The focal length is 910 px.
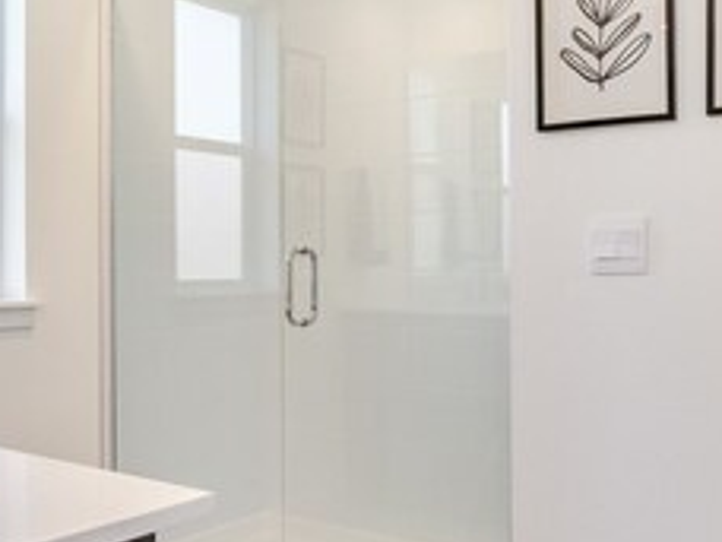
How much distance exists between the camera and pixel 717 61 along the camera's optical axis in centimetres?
188

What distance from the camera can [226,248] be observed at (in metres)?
3.17

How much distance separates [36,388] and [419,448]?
1.24m

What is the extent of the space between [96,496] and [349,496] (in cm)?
220

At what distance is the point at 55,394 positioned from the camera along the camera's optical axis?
2943 mm

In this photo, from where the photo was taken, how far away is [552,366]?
2104mm

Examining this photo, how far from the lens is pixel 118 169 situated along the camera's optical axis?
3.15 m

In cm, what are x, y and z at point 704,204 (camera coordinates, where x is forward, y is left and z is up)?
(191, -70, 14)

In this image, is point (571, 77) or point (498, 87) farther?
point (498, 87)

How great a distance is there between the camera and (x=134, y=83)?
315 cm

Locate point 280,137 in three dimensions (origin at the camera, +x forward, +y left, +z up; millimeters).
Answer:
(3067, 278, 449)

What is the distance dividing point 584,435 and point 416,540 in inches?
40.7

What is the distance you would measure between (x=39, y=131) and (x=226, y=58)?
2.23 feet

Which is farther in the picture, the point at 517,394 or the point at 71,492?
the point at 517,394

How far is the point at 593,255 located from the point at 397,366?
1082 millimetres

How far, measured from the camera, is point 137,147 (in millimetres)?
3152

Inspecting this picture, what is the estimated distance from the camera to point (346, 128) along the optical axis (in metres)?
3.02

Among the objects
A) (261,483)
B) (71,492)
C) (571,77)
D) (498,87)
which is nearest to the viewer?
(71,492)

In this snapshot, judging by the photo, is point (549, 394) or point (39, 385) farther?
point (39, 385)

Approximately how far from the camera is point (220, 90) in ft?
10.4

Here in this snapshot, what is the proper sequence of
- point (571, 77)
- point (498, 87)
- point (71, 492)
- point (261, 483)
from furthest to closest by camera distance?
point (261, 483) → point (498, 87) → point (571, 77) → point (71, 492)

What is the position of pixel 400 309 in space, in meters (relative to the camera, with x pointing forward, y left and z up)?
(2.95, -0.12, -0.12)

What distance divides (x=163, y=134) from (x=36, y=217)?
1.77ft
